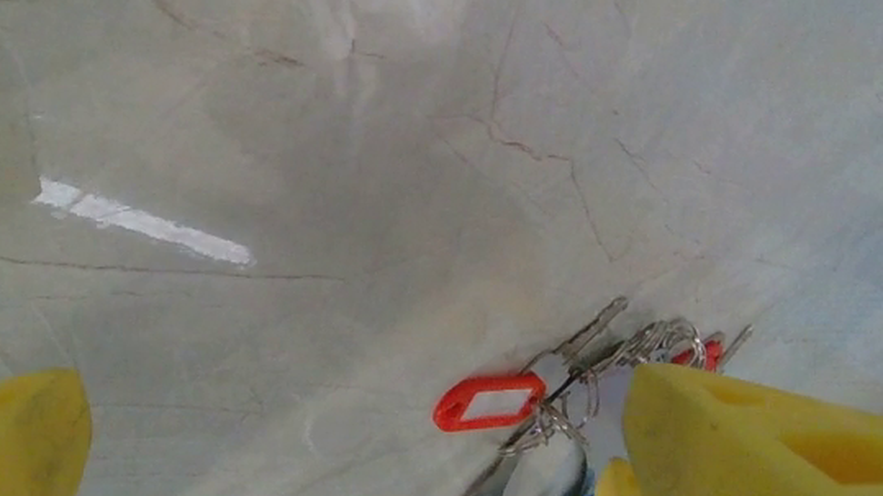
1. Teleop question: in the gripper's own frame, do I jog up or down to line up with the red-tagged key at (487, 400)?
Move the gripper down.
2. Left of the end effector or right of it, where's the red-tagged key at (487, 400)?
Right, no doubt.
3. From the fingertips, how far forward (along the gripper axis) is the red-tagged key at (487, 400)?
9.0 centimeters ahead.
